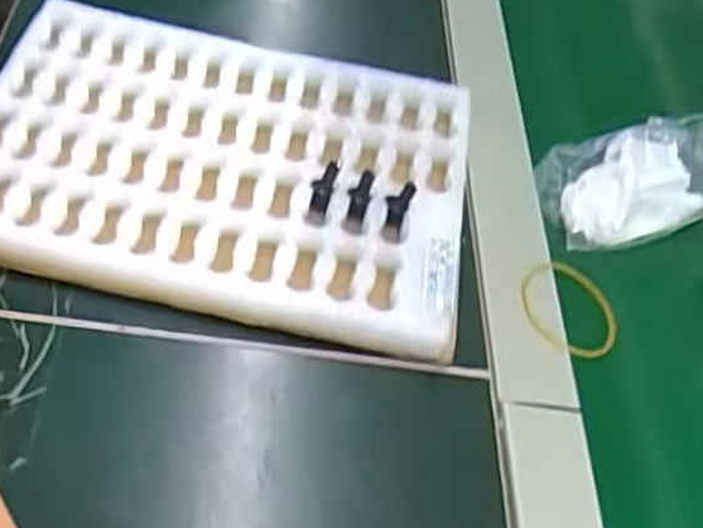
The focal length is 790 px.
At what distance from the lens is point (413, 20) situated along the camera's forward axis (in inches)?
25.18

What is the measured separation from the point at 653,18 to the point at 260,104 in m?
0.475

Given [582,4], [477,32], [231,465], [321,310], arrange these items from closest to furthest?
[231,465] < [321,310] < [477,32] < [582,4]

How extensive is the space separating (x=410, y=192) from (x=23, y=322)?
208 millimetres

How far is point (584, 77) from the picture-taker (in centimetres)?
83.4

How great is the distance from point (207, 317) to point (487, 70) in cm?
29.5

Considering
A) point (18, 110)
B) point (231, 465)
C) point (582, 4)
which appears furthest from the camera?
point (582, 4)

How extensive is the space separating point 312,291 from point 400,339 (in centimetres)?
4.8

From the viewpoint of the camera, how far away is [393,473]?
14.30 inches

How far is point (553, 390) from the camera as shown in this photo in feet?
1.339

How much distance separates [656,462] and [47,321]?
638mm

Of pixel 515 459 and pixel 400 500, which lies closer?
pixel 400 500

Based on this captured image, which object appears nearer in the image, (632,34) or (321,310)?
(321,310)

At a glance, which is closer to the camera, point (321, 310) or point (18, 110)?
point (321, 310)

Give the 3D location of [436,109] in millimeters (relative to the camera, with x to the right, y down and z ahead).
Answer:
(48, -91, 482)

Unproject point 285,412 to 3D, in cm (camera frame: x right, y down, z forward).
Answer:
(-3.1, 7.0, 37.0)

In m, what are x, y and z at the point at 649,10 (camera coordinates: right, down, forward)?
(0.264, -0.229, 0.774)

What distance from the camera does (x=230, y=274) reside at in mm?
383

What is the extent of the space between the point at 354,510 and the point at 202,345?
106 millimetres

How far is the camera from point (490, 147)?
0.528 metres

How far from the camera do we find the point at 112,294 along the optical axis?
0.388 meters

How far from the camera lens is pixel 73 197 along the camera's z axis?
0.397 meters

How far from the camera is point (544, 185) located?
49.8 centimetres
